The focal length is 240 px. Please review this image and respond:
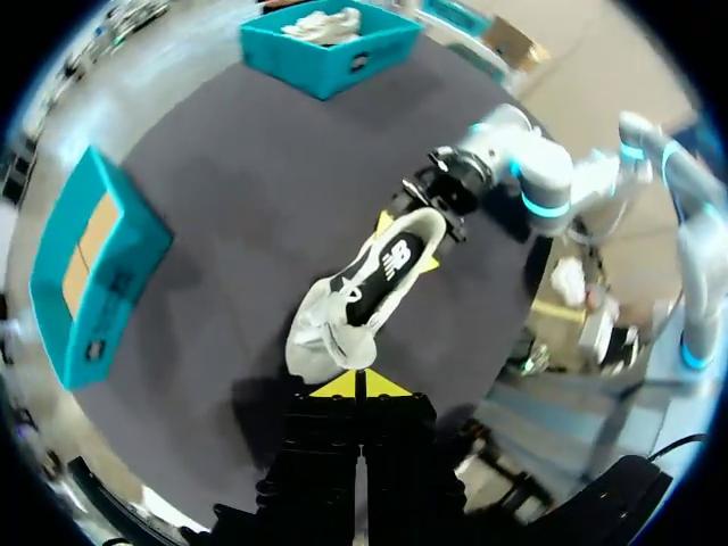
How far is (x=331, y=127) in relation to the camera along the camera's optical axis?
0.404 metres

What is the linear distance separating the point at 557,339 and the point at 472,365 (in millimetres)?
1726

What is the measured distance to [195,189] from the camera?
1.111 feet

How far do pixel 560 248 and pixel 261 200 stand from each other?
2173 mm

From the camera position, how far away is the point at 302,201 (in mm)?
376

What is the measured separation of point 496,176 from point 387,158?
20.5cm

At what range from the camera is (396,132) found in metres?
0.430

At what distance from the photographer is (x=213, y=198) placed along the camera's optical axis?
345 millimetres

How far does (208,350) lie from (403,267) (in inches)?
13.25

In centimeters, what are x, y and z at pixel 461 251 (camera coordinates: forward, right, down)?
(42.1, 18.5, -5.0)

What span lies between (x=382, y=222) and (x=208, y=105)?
496 mm

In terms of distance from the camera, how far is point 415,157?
430 millimetres

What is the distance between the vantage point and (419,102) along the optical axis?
0.458 meters

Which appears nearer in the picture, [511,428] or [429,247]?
[429,247]

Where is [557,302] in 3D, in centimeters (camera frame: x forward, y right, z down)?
(144.2, 155.9, 18.5)

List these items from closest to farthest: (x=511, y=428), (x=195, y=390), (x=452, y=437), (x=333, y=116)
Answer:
1. (x=195, y=390)
2. (x=452, y=437)
3. (x=333, y=116)
4. (x=511, y=428)

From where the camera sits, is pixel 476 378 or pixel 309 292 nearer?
pixel 309 292

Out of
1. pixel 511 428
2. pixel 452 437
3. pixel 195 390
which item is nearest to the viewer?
pixel 195 390

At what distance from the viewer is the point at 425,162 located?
43.3 cm

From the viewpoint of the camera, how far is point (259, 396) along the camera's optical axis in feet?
1.072

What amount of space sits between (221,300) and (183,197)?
0.211 m

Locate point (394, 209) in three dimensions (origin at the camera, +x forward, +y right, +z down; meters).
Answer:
(0.342, 0.047, -0.101)

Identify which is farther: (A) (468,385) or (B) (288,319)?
(A) (468,385)
